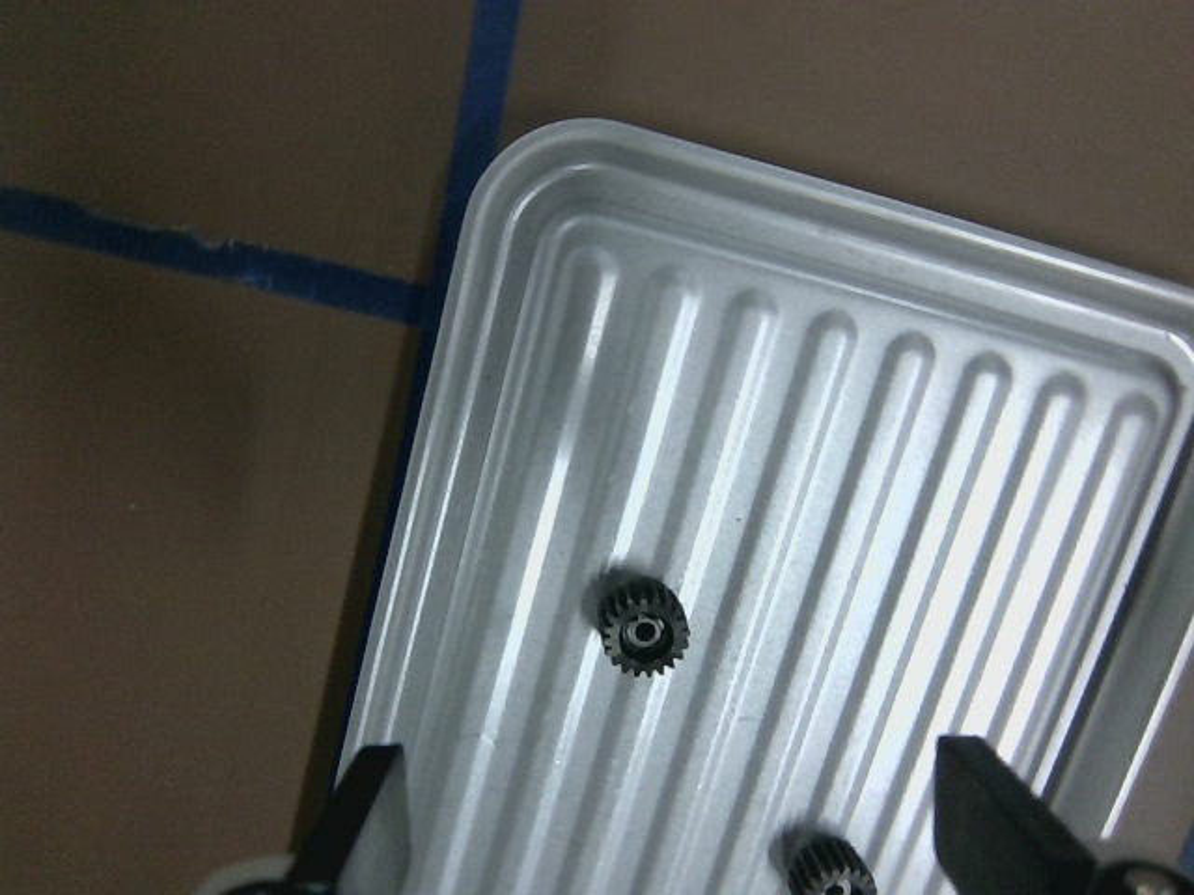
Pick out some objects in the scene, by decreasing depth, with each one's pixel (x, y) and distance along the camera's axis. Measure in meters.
- black gear: [644, 627], 0.209 m
- silver metal tray: [737, 489], 0.204 m

